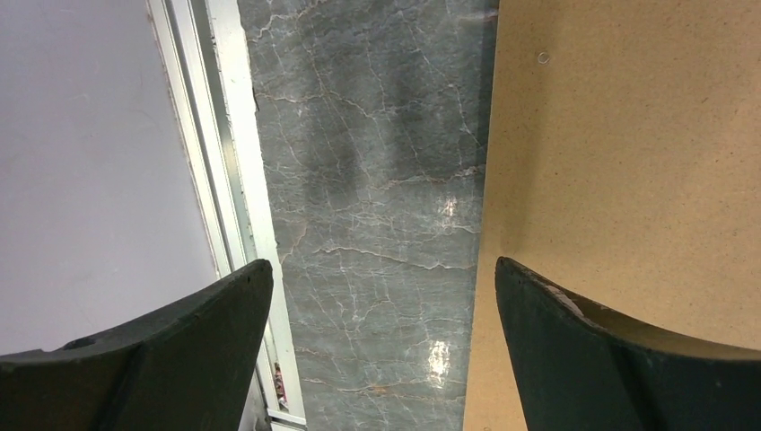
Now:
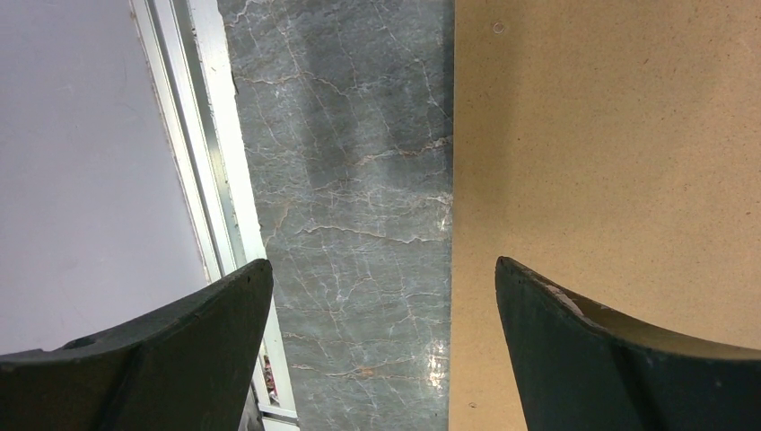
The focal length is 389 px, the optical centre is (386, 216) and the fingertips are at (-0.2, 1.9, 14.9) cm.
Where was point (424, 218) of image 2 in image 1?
[449, 246]
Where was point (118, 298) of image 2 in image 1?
[130, 308]
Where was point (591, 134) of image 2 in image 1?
[636, 172]
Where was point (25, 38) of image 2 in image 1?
[40, 44]
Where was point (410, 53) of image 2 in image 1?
[444, 78]
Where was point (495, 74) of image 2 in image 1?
[536, 105]
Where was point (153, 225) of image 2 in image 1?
[166, 233]
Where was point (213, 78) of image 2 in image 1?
[232, 89]
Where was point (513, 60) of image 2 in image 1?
[557, 92]
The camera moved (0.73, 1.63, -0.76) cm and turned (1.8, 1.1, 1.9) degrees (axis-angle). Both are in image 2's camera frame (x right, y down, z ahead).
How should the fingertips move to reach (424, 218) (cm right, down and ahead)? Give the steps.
Same point in image 1: (449, 246)
Lens distortion: small
With the camera's turn undone = (449, 246) rotated by (-1.8, -1.1, -1.9) degrees = (443, 256)
Parallax in y = 256 − 218 = 38 px
Pixels from centre = 256 − 216 = 40 px
Depth = (focal length × move down − pixels from centre × move ahead) / parallax = (389 × 1.63 − 40 × (-0.76)) / 38 = (634.07 − (-30.4)) / 38 = 664.47 / 38 = 17.5 cm
Right of the camera = (x − centre x) × depth / focal length = (424 − 386) × 17.5 / 389 = 1.7 cm
Down from the camera = (y − centre y) × depth / focal length = (218 − 216) × 17.5 / 389 = 0.1 cm
From the fingertips = (right, down, depth) − fingertips = (1.7, 0.1, 17.5) − (-0.2, 1.9, 14.9) = (1.9, -1.8, 2.6) cm
Between the fingers? no
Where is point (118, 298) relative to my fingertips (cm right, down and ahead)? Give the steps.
Same point in image 1: (130, 308)
Lens distortion: small
With the camera's turn undone = (130, 308) rotated by (-1.8, -1.1, -1.9) degrees = (120, 331)
Parallax in y = 331 − 298 = 33 px
Pixels from centre = 331 − 216 = 115 px
Depth = (focal length × move down − pixels from centre × move ahead) / parallax = (389 × 1.63 − 115 × (-0.76)) / 33 = (634.07 − (-87.4)) / 33 = 721.47 / 33 = 21.9 cm
Right of the camera ≈ -15.3 cm
Down from the camera ≈ 4.6 cm
From the fingertips = (right, down, depth) − fingertips = (-15.3, 4.6, 21.9) − (-0.2, 1.9, 14.9) = (-15.1, 2.7, 7.0) cm
Between the fingers? no
